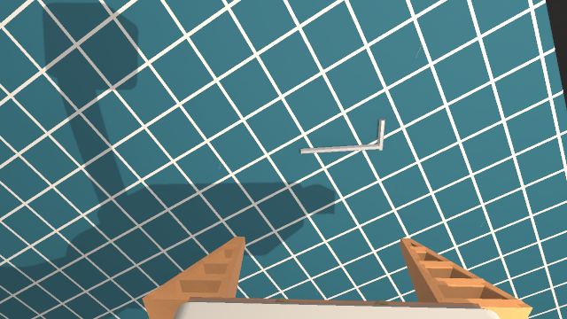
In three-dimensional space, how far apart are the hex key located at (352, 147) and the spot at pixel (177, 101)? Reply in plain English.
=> It's about 0.141m.
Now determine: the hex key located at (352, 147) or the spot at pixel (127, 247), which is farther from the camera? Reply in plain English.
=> The spot at pixel (127, 247) is the more distant one.
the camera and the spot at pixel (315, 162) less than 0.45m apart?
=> Yep.
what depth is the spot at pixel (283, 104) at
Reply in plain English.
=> That's 0.223m.
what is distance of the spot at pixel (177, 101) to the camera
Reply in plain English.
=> The camera is 0.222m from the spot at pixel (177, 101).
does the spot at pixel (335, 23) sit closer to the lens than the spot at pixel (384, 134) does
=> Yep.
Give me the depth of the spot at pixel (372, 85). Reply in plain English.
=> Its depth is about 0.217m.
